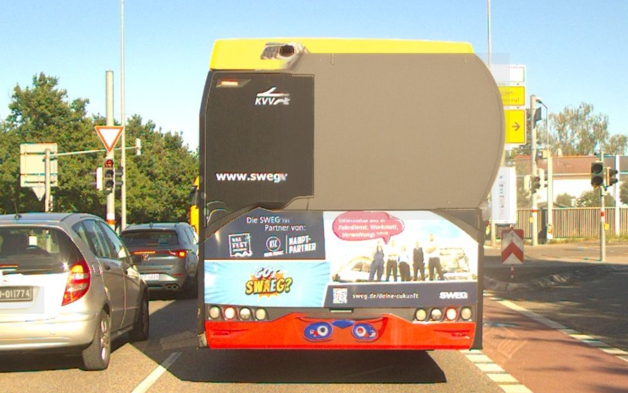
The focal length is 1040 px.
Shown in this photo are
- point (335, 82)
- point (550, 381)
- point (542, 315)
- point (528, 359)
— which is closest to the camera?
point (335, 82)

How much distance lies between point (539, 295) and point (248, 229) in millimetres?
12528

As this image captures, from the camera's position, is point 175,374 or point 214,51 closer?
point 214,51

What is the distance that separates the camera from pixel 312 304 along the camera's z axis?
903 cm

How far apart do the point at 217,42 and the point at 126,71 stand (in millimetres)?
24538

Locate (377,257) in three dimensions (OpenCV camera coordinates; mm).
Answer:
(559, 507, 9031)

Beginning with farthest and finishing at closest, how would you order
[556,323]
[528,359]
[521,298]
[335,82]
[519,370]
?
[521,298] → [556,323] → [528,359] → [519,370] → [335,82]

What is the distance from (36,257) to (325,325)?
328 cm

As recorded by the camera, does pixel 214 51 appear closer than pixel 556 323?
Yes

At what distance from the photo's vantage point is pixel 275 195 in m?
9.07

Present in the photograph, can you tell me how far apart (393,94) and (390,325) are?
193cm

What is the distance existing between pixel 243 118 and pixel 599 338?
6.65 metres

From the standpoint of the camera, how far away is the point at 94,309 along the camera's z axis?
1047 cm

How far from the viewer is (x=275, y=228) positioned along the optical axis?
9.06 metres

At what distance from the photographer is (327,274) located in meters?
9.03

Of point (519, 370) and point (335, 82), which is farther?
point (519, 370)

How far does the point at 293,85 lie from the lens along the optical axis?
9.07 m

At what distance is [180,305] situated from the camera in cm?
1858

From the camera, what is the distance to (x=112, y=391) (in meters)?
9.36

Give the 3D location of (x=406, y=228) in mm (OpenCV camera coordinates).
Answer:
(812, 261, 9025)

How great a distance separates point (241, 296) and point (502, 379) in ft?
9.09

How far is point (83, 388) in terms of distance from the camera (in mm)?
9583

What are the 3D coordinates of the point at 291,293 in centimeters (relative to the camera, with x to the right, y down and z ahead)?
(-20, 80, 899)
